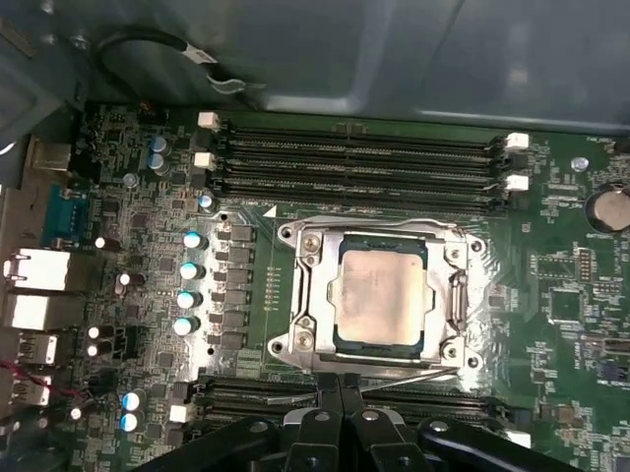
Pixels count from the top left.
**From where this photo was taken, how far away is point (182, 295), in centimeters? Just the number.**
18.3

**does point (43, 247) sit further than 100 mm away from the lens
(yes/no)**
Yes

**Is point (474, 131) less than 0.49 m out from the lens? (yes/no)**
Yes

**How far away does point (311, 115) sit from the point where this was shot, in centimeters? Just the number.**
20.4

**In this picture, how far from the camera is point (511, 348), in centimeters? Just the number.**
18.7

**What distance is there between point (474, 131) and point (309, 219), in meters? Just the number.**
0.096

